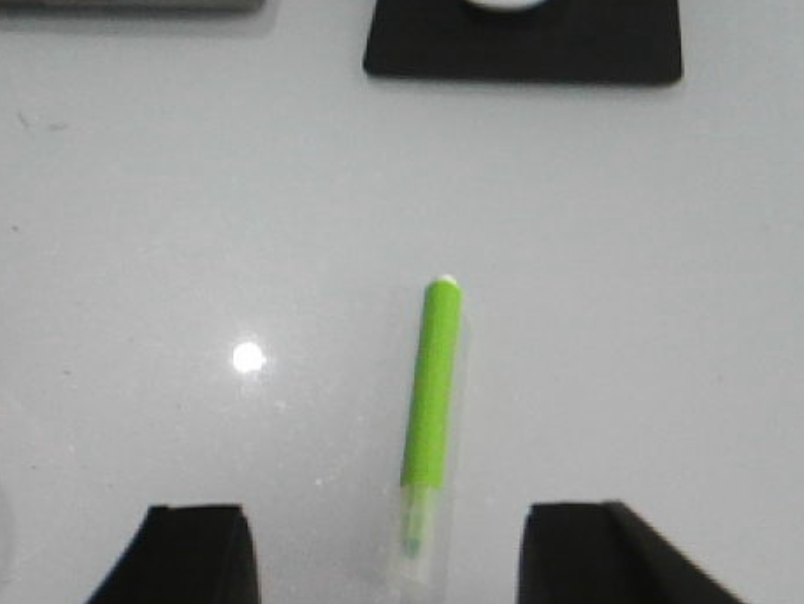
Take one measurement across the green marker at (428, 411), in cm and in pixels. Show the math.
Physical size ≈ 12.0 cm
Opposite edges: (413, 567), (442, 277)
Size in the image = √((442 - 413)² + (567 - 277)²) = 291 px
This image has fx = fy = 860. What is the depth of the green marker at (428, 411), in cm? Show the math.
Depth = focal length · physical size / size in the image = 860 · 12.0 / 291 = 35.5 cm
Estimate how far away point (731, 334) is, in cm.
35.5
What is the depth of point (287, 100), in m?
0.447
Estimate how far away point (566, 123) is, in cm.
42.4
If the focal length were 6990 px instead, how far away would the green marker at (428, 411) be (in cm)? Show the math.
Depth = focal length · physical size / size in the image = 6990 · 12.0 / 291 = 288.2 cm
